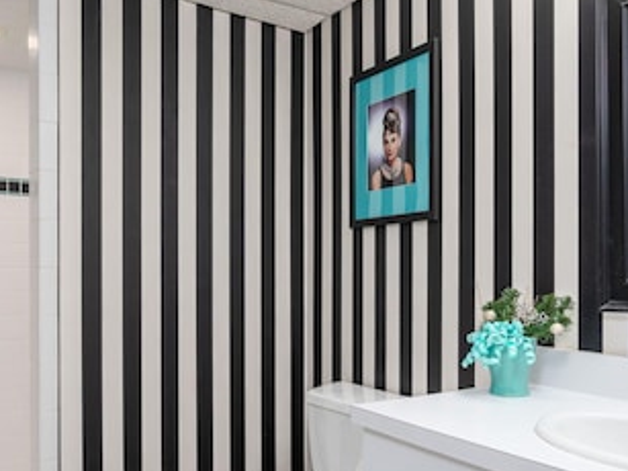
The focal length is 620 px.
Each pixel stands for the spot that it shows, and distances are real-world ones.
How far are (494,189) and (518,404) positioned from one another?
0.63 meters

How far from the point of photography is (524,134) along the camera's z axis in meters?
1.68

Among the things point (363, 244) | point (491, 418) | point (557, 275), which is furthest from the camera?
point (363, 244)

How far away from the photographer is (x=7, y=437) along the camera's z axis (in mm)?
2944

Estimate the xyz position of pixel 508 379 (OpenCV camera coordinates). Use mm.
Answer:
(483, 359, 1497)

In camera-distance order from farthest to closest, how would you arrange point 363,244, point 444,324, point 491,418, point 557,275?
point 363,244 > point 444,324 > point 557,275 > point 491,418

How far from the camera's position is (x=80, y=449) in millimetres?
2125

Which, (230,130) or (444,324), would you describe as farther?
(230,130)

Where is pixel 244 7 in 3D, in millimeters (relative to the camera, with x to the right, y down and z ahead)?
(-262, -871, 2444)

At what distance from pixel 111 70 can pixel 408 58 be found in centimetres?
104

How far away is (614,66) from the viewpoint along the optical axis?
4.79 feet

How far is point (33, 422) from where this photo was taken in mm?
2072

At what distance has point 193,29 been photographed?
2436 mm

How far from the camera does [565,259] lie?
1549 mm

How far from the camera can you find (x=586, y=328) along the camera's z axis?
4.88 ft

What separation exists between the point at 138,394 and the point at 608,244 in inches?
64.9

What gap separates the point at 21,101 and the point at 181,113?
1146 millimetres

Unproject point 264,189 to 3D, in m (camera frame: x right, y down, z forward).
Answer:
(-0.20, -0.18, 2.57)

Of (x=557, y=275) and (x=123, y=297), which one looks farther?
(x=123, y=297)

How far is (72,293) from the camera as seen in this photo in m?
2.14

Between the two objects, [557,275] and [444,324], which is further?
[444,324]

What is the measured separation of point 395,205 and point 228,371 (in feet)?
3.08

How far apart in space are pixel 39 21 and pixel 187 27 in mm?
521
